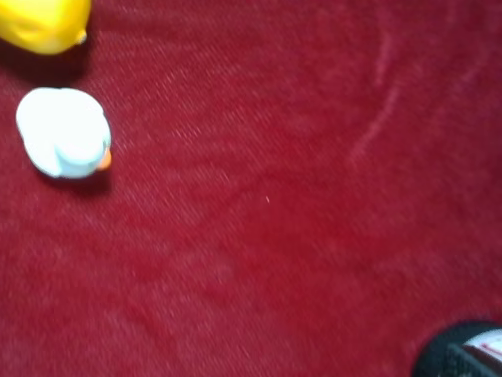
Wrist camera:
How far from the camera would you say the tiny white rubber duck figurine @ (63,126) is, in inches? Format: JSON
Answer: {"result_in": 11.9}
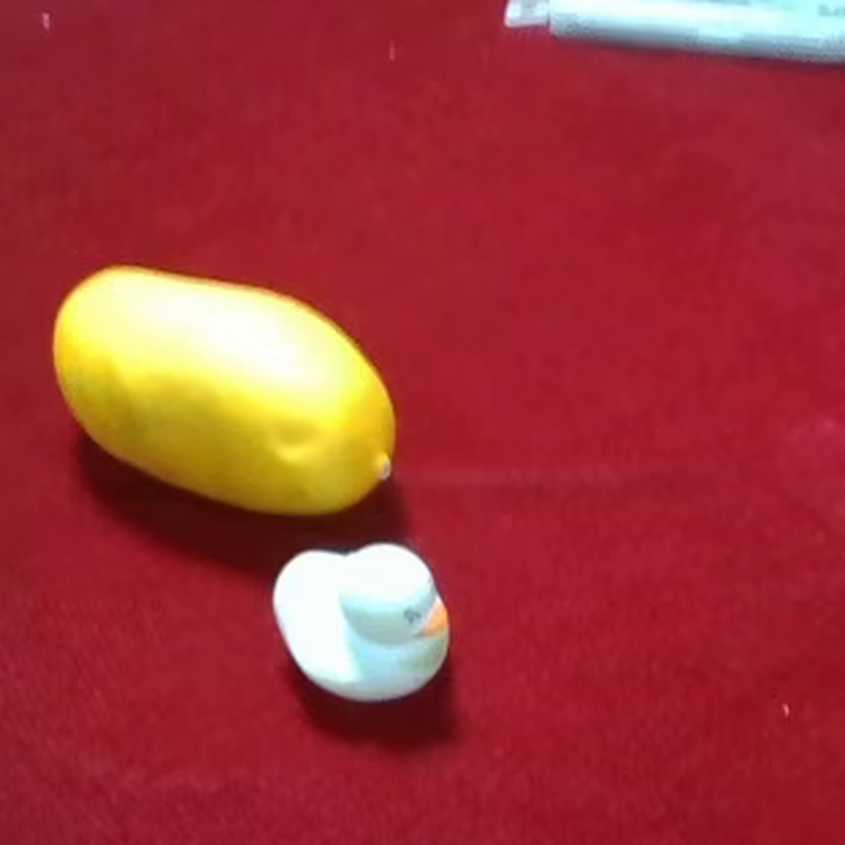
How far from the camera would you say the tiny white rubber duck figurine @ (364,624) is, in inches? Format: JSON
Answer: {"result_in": 17.3}
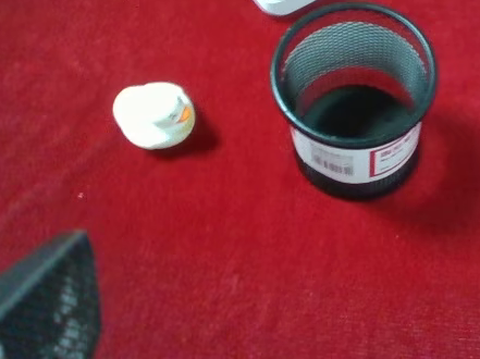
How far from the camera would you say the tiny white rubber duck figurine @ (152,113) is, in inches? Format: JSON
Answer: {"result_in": 16.1}
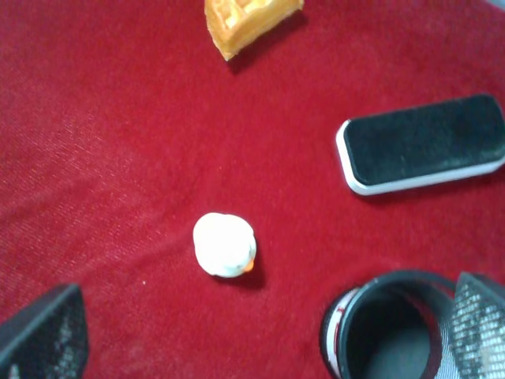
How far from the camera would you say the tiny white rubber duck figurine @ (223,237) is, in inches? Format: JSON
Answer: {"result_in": 13.6}
